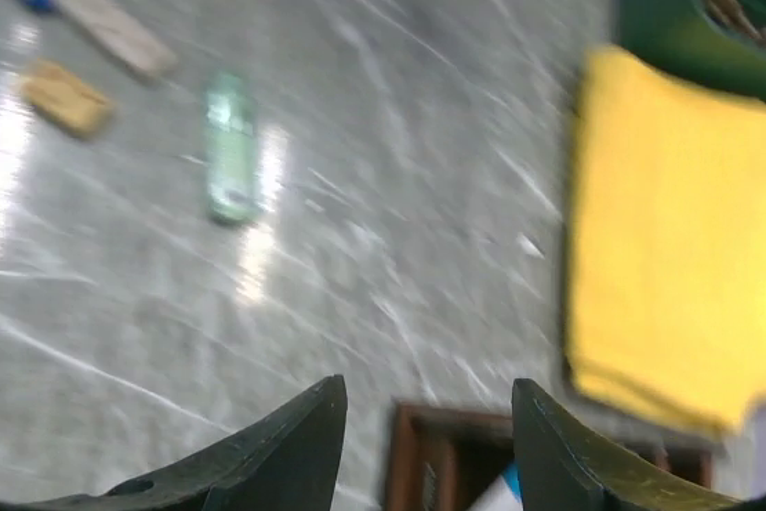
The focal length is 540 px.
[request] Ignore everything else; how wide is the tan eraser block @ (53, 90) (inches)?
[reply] About 0.9 inches, judging by the image.
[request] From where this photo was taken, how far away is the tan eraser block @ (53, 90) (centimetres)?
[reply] Somewhere near 26.2 centimetres.
